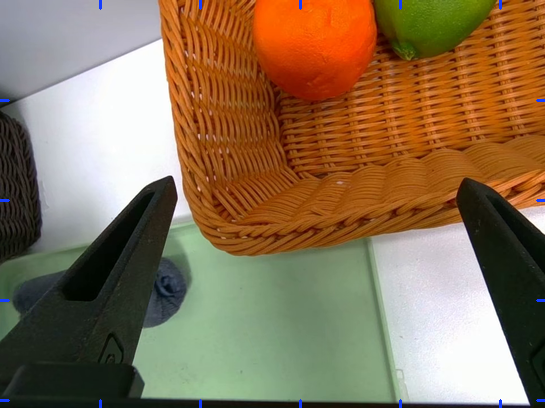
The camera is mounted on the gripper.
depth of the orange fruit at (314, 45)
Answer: That's 19.4 cm.
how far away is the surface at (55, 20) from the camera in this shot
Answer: That's 28.3 cm.
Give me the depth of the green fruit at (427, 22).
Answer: Depth: 18.9 cm.
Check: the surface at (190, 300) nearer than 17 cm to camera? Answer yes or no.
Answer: No
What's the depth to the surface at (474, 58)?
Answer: It's about 22.1 cm away.
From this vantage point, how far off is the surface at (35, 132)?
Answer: 38.2 cm from the camera.
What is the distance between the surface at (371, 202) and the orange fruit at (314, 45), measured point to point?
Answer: approx 8.8 cm
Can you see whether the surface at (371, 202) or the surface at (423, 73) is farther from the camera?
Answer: I think the surface at (423, 73).
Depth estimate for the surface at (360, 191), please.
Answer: 20.2 cm from the camera.
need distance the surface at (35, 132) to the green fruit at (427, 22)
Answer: Approximately 37.7 cm.
